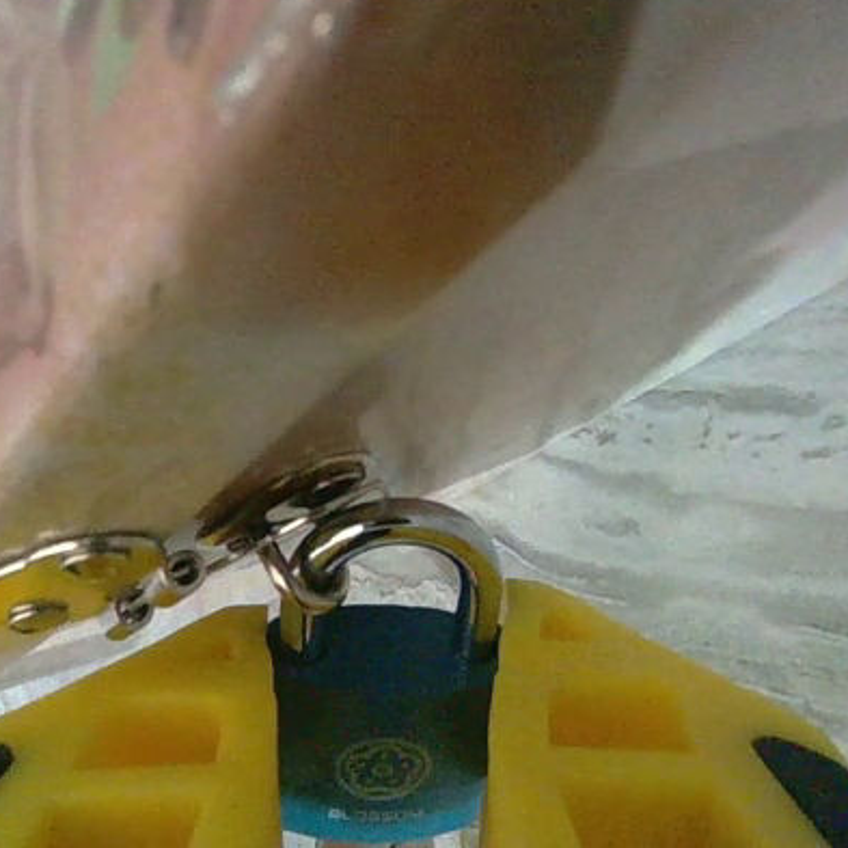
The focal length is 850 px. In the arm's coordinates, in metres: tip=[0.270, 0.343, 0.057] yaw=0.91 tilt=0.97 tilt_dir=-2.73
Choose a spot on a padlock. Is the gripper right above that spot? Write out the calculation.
Padlock: at (378, 745)
Where the gripper would land: (379, 650)
Error right in the image ≈ 0.007 m
Error up in the image ≈ -0.006 m
Image right, in the arm's axes = (cos(yaw), sin(yaw)) = (cos(0.91), sin(0.91)) = (0.614, 0.790)
Image up, in the arm's axes = (-sin(yaw), cos(yaw)) = (-0.790, 0.614)
Move = error right × image right + error up × image up = 0.007 × (0.614, 0.790) + (-0.006) × (-0.790, 0.614) = (0.009, 0.002) m
New position = tip + move = (0.270, 0.343) + (0.009, 0.002) = (0.279, 0.345) m
Distance to move = √(0.009² + 0.002²) = 0.009 m
Lined up (within 0.02 m)? 0.009 < 0.02, so yes
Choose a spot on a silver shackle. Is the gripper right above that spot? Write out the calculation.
Silver shackle: at (400, 534)
Where the gripper would land: (379, 650)
Error right in the image ≈ 0.011 m
Error up in the image ≈ 0.016 m
Image right, in the arm's axes = (cos(yaw), sin(yaw)) = (cos(0.91), sin(0.91)) = (0.614, 0.790)
Image up, in the arm's axes = (-sin(yaw), cos(yaw)) = (-0.790, 0.614)
Move = error right × image right + error up × image up = 0.011 × (0.614, 0.790) + 0.016 × (-0.790, 0.614) = (-0.006, 0.019) m
New position = tip + move = (0.270, 0.343) + (-0.006, 0.019) = (0.264, 0.362) m
Distance to move = √((-0.006)² + 0.019²) = 0.01992 m
Lined up (within 0.02 m)? 0.01992 < 0.02, so yes
